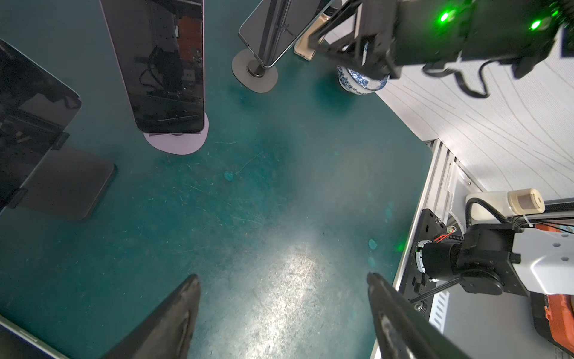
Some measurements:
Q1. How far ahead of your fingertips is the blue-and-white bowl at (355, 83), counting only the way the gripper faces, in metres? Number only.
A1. 0.354

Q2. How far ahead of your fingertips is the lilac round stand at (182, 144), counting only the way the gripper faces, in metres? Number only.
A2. 0.215

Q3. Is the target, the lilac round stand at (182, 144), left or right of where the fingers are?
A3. left

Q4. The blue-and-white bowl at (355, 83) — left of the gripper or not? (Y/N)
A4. N

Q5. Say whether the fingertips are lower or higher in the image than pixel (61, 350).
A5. higher

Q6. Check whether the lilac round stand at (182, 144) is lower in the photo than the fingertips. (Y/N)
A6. N

